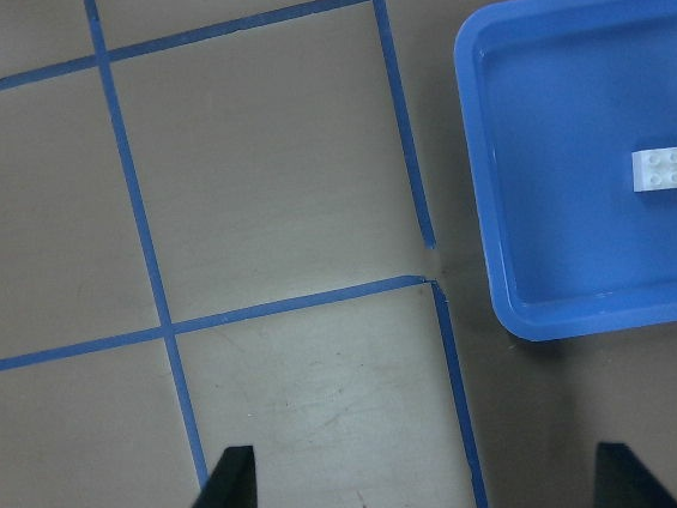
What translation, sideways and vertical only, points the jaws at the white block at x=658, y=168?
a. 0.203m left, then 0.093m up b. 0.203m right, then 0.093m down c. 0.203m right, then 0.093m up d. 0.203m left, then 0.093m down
c
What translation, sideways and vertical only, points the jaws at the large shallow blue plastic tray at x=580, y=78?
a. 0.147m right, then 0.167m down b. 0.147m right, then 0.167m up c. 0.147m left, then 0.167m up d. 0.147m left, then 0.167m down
b
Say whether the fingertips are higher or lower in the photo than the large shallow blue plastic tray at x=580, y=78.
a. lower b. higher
a
